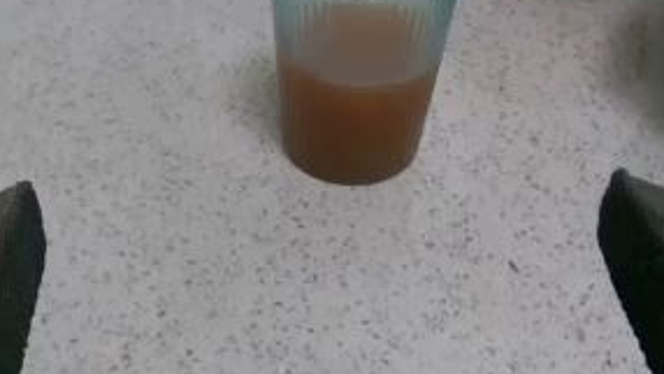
3D dist point 82,159 to point 495,293 (centimeters) ... 21.7
point 537,15 vs point 224,191 closest ... point 224,191
range to point 495,293 (centimeters) ... 33.3
camera-to-point 126,29 distance (centimeters) ... 47.7
closer one (point 82,159, point 514,291) ... point 514,291
